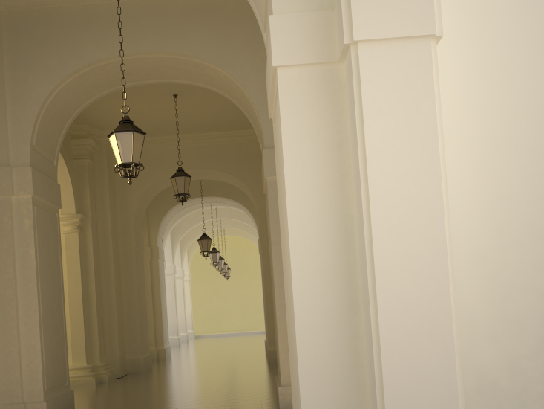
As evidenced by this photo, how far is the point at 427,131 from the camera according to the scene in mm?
5075

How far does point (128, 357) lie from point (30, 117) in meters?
9.53

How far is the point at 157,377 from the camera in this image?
16214 mm

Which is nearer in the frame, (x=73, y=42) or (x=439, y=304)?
(x=439, y=304)

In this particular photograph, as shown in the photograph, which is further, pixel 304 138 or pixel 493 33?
pixel 493 33

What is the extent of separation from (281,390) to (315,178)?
16.4ft

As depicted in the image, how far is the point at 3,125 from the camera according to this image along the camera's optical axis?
32.5 ft

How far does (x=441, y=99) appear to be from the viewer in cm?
699

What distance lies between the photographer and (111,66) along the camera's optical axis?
1056 cm

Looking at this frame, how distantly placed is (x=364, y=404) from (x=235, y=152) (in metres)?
14.1

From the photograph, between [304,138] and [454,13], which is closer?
[304,138]

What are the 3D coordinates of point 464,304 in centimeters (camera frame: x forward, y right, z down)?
(667, 197, 102)

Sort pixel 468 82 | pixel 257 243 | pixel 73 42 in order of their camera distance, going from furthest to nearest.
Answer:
pixel 257 243 → pixel 73 42 → pixel 468 82

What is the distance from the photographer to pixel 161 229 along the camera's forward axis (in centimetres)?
2339

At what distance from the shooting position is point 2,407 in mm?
9203

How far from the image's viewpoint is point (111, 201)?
17732mm

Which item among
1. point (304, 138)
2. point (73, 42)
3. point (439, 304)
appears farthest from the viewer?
point (73, 42)

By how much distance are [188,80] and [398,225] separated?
7.25m

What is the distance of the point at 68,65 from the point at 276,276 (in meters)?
4.53

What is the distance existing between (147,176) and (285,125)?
44.6 feet

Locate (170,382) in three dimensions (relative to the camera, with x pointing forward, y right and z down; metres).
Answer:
(14.79, -2.38, 4.16)

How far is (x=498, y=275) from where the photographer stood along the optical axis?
6.72 metres

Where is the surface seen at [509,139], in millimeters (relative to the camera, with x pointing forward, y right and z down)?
(6947, 2427, -645)
